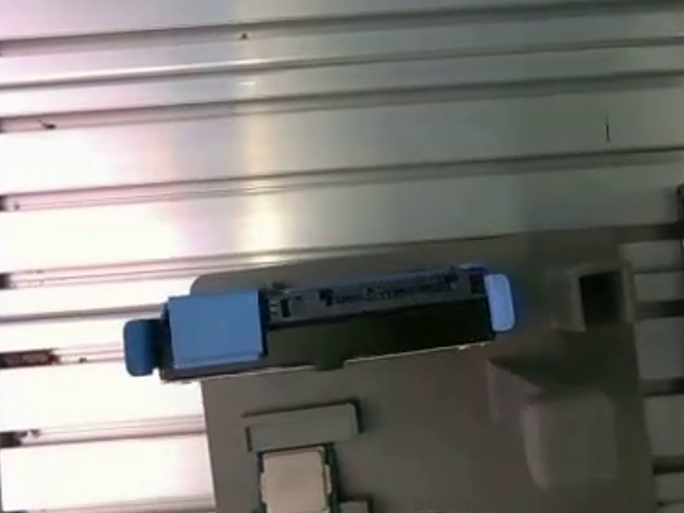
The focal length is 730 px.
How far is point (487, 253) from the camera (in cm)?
37.1
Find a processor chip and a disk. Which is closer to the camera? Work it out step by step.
Processor chip: at (299, 482), depth: about 35.2 cm
Disk: at (353, 323), depth: about 21.8 cm
Depths: 21.8 < 35.2
Answer: disk
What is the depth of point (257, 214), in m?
0.376
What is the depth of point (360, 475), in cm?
36.1
